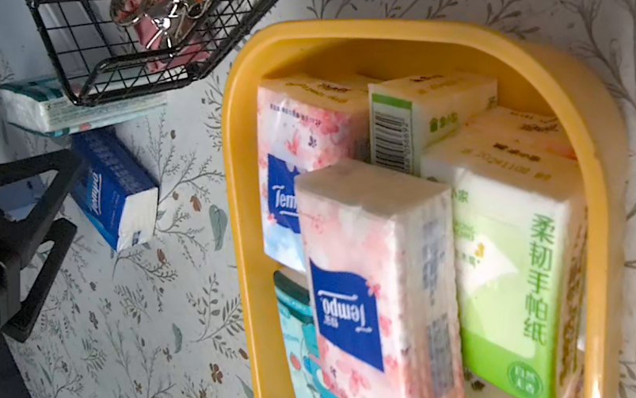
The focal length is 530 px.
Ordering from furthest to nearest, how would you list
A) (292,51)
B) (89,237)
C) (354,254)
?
(89,237) → (292,51) → (354,254)

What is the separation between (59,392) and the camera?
0.77 meters

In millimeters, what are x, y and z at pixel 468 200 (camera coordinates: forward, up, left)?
(162, 0, -47)

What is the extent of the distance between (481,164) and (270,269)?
13.2 cm

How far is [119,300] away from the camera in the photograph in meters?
0.57

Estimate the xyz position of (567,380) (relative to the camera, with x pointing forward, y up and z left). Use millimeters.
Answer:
(170, -57, -83)

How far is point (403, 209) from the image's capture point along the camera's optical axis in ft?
0.51

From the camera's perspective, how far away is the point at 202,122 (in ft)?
1.27

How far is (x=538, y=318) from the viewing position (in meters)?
0.15

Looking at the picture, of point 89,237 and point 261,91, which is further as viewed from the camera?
point 89,237

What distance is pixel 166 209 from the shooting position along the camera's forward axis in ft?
1.49

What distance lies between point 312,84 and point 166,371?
1.260 feet

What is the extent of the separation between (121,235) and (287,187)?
0.24 meters

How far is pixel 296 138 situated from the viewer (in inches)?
8.52

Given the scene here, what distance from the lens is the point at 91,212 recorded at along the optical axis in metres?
0.45

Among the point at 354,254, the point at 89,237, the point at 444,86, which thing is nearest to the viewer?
the point at 354,254

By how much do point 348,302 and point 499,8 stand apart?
12.3 cm

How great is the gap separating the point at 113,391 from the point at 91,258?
0.14 m

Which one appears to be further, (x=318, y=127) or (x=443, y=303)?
(x=318, y=127)

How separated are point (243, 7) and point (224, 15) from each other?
0.054ft

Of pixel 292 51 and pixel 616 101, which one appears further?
pixel 292 51

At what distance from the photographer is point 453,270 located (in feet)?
0.56

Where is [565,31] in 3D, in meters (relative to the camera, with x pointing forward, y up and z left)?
(0.185, 0.060, -0.094)
